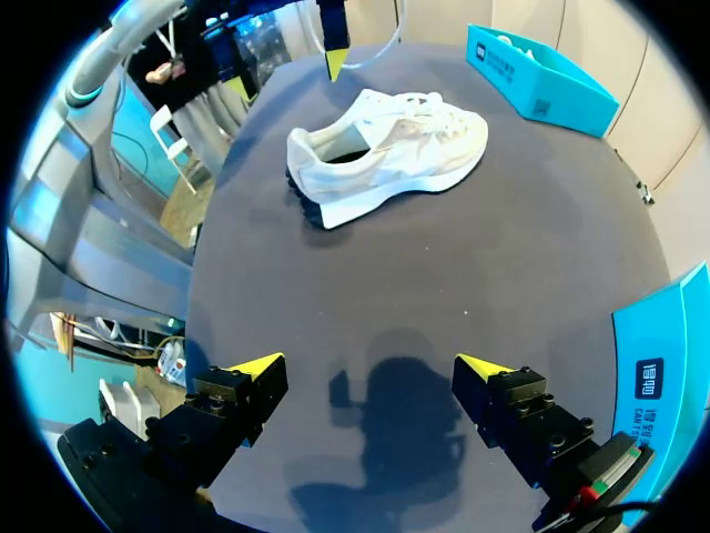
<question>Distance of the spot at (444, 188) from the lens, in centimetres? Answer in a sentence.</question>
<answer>Seen from the camera, the spot at (444, 188) lies at a depth of 27.9 centimetres.</answer>
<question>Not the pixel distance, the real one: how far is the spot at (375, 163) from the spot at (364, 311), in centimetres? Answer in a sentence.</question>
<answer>The estimated distance from the spot at (364, 311) to the spot at (375, 163) is 15.6 centimetres.</answer>
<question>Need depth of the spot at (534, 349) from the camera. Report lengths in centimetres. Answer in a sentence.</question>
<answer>The camera sees the spot at (534, 349) at a depth of 20.9 centimetres.</answer>
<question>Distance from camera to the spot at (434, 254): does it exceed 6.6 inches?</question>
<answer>Yes</answer>
